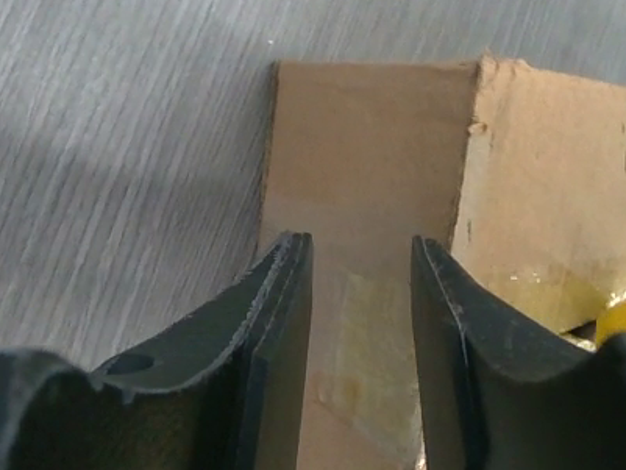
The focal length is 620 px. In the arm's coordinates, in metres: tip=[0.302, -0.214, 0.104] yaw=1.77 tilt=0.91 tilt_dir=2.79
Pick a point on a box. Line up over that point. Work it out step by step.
Box: at (539, 170)
Going straight down, the gripper lands at: (220, 194)
Offset right in the picture ≈ 0.054 m
Offset up in the picture ≈ 0.016 m
Picture right, in the arm's axes = (cos(yaw), sin(yaw)) = (cos(1.77), sin(1.77)) = (-0.198, 0.980)
Picture up, in the arm's axes = (-sin(yaw), cos(yaw)) = (-0.980, -0.198)
Move = offset right * picture right + offset up * picture up = 0.054 * (-0.198, 0.980) + 0.016 * (-0.980, -0.198) = (-0.026, 0.050) m
Goal = tip + move = (0.302, -0.214) + (-0.026, 0.050) = (0.276, -0.164) m
Length of the move = sqrt((-0.026)^2 + 0.050^2) = 0.056 m
Lined up before the move (within 0.02 m)? 0.056 >= 0.02, so no
